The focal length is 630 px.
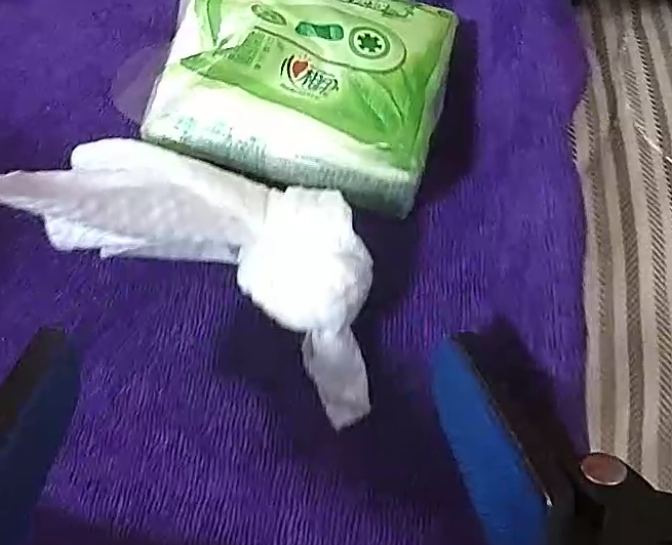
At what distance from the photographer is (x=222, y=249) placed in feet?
0.470

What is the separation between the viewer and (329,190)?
0.142 meters

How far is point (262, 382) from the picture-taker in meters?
0.144

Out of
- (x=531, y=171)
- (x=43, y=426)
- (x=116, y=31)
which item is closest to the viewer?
(x=43, y=426)

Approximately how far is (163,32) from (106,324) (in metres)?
0.095

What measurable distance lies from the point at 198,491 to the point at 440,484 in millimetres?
54

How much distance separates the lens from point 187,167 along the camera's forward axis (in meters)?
0.141

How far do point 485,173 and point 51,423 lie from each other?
107 mm

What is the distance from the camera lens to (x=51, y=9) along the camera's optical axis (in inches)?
7.56

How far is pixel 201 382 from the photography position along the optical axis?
0.145 m

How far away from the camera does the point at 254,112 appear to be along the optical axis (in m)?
0.144

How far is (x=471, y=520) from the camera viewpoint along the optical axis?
0.127 metres

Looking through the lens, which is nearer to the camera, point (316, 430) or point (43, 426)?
point (43, 426)

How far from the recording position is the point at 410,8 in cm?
14.8

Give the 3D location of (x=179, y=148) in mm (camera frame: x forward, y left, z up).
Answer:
(152, 39, 31)

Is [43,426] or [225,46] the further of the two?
[225,46]

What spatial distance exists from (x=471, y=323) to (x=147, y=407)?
0.255ft

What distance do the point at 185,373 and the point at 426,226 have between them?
0.068 metres

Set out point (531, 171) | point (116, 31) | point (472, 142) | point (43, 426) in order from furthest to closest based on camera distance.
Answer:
point (116, 31) > point (472, 142) > point (531, 171) > point (43, 426)

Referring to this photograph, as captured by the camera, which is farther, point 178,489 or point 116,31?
point 116,31

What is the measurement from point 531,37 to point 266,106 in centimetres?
6.6

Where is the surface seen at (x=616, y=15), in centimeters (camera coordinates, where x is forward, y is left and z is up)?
(17.8, -9.3, 7.8)

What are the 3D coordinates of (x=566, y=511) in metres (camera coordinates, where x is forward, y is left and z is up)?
(0.075, -0.031, -0.032)
